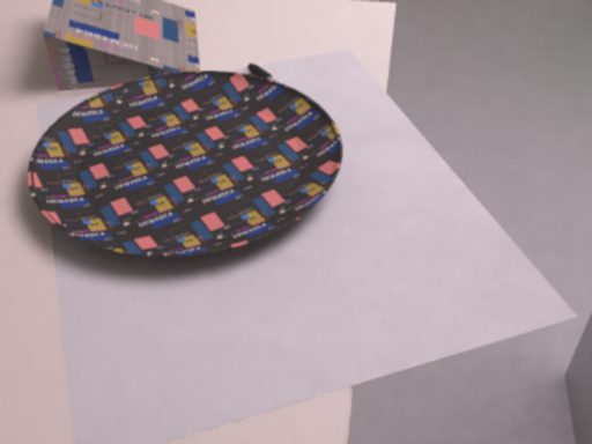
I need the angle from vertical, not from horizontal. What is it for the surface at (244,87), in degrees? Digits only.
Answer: 67
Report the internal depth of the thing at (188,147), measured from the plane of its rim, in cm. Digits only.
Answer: 1.3
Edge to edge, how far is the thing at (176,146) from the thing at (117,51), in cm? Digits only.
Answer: 1.6
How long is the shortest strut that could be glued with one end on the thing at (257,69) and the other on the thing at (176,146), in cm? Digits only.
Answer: 1.8
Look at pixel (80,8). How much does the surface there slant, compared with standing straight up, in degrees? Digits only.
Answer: 67
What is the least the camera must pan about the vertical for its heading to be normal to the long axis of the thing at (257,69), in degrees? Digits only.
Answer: 53
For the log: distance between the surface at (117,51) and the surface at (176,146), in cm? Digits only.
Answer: 13.6
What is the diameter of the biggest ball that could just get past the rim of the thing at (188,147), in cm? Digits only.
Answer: 24.3
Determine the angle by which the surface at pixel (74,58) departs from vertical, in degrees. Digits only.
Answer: 0
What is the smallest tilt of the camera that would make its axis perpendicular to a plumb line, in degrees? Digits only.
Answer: 42
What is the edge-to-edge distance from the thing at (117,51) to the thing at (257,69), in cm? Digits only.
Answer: 4.7
